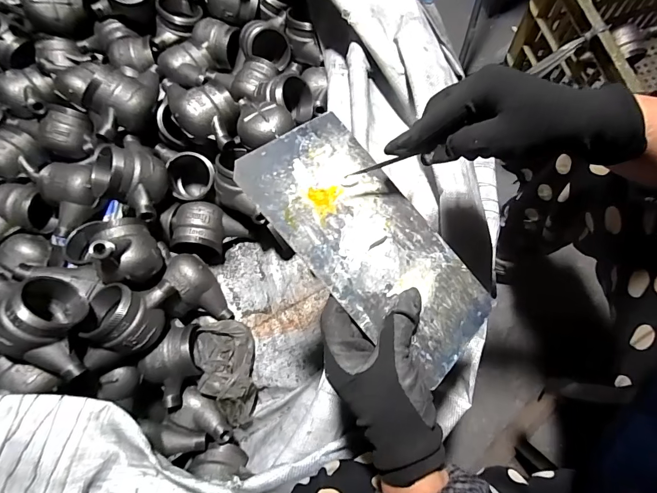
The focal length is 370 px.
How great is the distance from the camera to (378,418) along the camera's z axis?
0.844ft

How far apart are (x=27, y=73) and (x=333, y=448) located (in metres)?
0.815

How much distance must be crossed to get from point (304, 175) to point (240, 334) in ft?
1.268

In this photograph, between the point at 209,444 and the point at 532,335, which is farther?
the point at 532,335

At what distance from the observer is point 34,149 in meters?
0.749

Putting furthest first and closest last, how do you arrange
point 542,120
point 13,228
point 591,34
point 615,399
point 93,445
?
1. point 13,228
2. point 591,34
3. point 93,445
4. point 615,399
5. point 542,120

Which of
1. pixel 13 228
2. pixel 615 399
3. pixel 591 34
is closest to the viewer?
pixel 615 399

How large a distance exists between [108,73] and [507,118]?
59.8cm

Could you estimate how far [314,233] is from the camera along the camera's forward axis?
0.992ft

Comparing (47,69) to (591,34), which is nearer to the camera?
(591,34)

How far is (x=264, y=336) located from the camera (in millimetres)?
643

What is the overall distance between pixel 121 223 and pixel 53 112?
31.6cm

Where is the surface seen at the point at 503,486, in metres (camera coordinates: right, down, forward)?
(0.168, 0.229, 0.339)

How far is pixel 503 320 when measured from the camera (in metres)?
0.691

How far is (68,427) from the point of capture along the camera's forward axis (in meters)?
0.435

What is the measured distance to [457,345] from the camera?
307 millimetres

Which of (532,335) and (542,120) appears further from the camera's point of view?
(532,335)

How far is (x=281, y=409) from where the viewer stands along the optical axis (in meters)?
0.622

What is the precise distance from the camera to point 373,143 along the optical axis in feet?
1.688

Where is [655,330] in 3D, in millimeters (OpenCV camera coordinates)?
(326, 84, 335)

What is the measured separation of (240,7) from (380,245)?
0.633m

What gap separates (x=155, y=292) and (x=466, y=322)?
1.449 ft

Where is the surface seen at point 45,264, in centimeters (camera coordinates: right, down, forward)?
(-45.0, 2.8, 66.0)
